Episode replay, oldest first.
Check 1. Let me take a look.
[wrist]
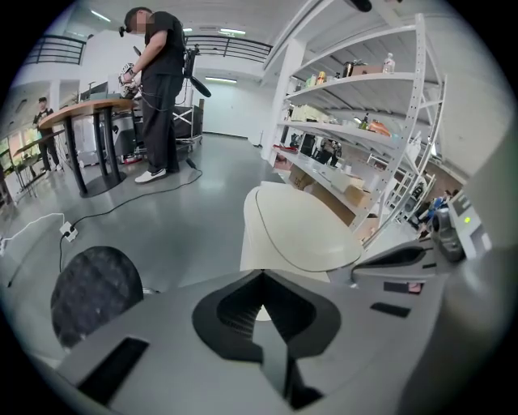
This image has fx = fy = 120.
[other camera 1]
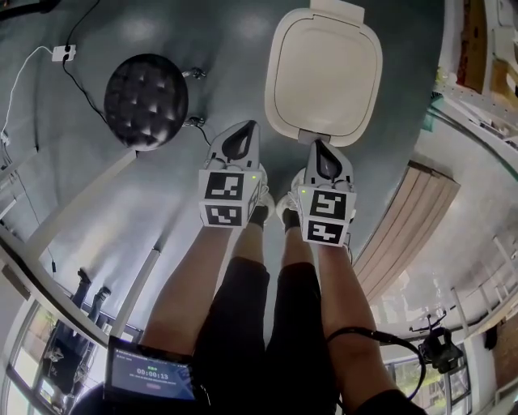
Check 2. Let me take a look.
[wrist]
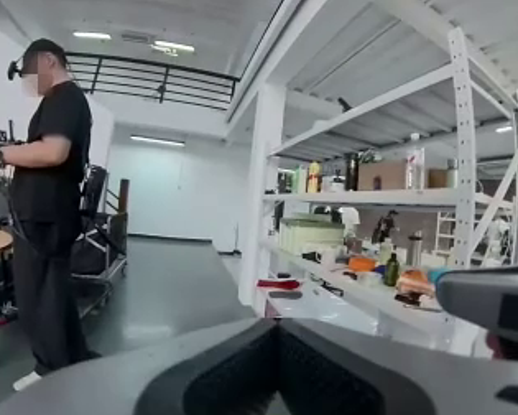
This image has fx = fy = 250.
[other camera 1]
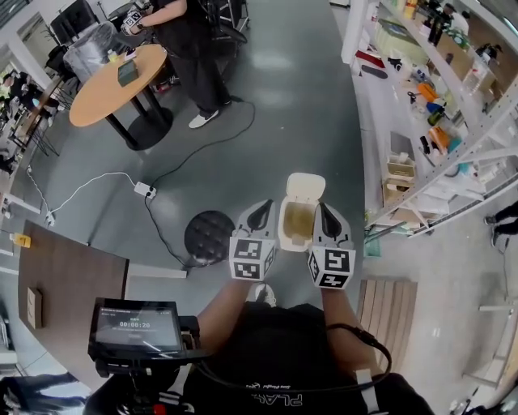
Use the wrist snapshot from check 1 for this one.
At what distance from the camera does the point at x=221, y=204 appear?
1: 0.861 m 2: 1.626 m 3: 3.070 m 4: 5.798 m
1: 0.861 m
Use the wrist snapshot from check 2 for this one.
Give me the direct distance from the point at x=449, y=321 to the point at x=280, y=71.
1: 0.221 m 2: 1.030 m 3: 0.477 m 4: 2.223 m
4: 2.223 m
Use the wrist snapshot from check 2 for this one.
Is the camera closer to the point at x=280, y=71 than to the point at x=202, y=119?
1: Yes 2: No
1: Yes
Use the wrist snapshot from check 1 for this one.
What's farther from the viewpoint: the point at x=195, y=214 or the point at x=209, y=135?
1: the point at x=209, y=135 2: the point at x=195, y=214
1: the point at x=209, y=135
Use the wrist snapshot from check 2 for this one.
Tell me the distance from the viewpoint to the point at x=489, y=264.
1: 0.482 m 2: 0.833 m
2: 0.833 m
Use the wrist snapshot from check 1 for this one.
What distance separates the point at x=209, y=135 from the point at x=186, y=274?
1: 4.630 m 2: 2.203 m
1: 4.630 m
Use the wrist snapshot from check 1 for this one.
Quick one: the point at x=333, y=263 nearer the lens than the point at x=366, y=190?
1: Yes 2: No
1: Yes
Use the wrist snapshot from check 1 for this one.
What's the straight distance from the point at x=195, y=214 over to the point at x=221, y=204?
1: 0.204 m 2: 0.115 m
1: 0.204 m
